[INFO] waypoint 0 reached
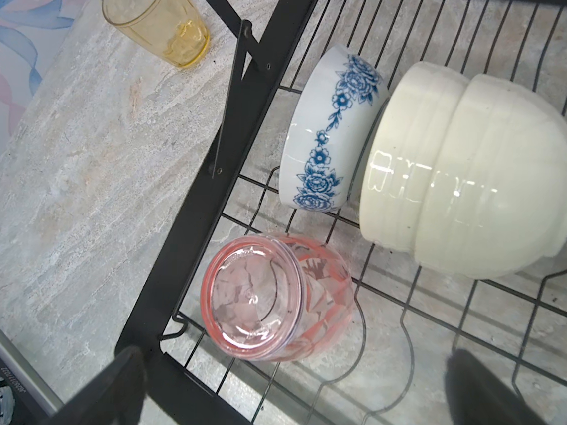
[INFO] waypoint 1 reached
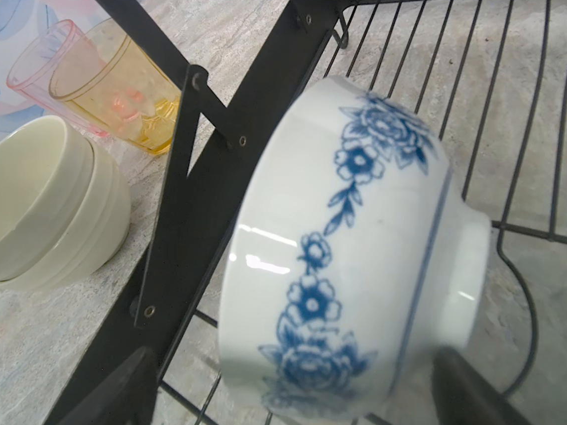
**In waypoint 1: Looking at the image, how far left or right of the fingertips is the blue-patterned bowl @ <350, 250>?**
Right: 1.3 centimeters

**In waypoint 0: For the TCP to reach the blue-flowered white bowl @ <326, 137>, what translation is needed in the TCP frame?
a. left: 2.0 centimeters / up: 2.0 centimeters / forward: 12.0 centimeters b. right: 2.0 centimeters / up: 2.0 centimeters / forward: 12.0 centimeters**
b

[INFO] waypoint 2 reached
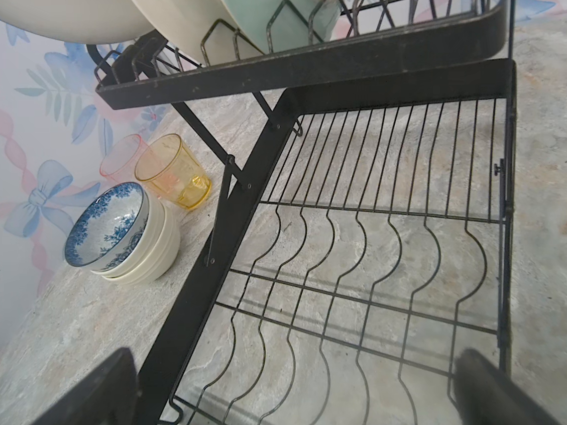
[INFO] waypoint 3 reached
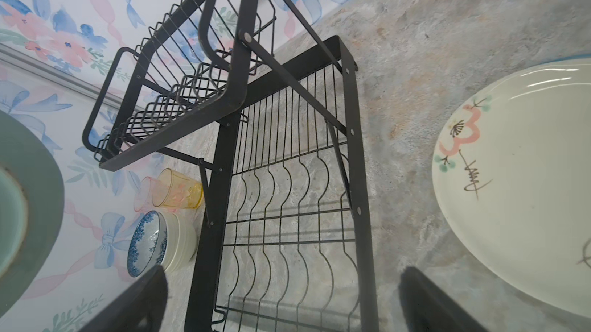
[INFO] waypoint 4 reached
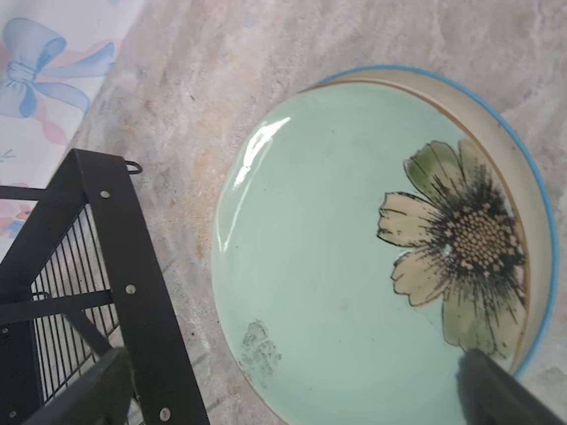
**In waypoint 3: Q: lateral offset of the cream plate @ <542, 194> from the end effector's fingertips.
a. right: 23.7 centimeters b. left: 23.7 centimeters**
a

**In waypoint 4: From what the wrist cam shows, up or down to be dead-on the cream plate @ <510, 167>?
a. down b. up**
b

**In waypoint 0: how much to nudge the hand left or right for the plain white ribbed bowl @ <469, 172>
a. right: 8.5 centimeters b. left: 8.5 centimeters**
a

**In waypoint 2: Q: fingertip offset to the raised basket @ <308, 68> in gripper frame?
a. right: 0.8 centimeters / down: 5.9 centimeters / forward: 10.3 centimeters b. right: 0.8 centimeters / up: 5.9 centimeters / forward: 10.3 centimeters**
b

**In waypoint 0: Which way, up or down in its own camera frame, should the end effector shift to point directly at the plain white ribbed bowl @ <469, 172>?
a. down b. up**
b

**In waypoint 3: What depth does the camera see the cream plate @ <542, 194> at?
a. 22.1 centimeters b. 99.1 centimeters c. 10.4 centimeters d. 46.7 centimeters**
a

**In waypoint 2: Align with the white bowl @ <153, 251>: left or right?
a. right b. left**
b

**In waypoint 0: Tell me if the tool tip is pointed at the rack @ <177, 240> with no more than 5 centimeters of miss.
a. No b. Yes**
a

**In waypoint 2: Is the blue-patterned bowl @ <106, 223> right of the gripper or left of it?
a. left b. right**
a

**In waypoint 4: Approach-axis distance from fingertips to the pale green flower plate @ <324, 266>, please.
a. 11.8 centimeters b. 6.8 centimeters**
a

